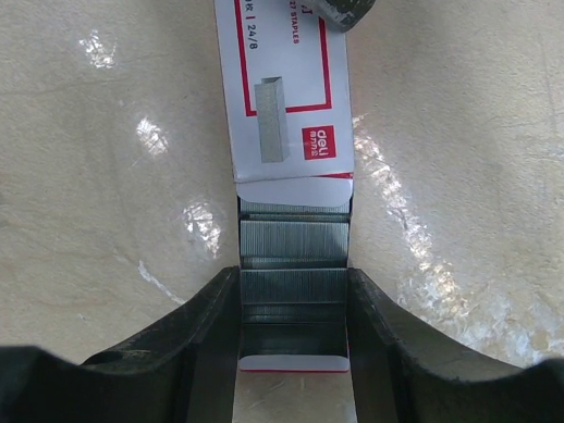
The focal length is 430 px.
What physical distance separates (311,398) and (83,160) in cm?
11.9

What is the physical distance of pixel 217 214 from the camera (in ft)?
0.494

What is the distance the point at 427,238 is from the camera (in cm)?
14.9

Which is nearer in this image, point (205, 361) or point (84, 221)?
point (205, 361)

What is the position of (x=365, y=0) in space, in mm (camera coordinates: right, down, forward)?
(23, -57, 117)

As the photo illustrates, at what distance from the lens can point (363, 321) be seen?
0.101 m

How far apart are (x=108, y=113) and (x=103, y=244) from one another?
45 mm

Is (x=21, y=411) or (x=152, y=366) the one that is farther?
(x=152, y=366)

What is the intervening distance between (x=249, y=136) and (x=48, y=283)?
0.092 m

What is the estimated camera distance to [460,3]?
0.140 meters

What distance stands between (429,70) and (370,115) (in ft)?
0.081

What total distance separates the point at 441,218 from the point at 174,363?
0.111 meters

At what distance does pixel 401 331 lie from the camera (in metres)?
0.087

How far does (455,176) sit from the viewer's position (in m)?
0.147

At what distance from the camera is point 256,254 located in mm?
139

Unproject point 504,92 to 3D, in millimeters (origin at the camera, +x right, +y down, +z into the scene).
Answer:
(75, -40, 143)

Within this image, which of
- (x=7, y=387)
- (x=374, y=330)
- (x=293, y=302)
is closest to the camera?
(x=7, y=387)

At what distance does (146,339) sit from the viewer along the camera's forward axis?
0.084 m

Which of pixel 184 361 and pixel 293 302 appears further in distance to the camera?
pixel 293 302

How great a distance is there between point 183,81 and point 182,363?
0.336 ft

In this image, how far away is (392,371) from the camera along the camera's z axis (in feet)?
0.230

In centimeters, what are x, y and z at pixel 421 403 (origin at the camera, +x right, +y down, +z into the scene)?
(1.9, 2.6, 5.5)

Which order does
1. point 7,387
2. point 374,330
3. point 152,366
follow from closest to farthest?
point 7,387
point 152,366
point 374,330
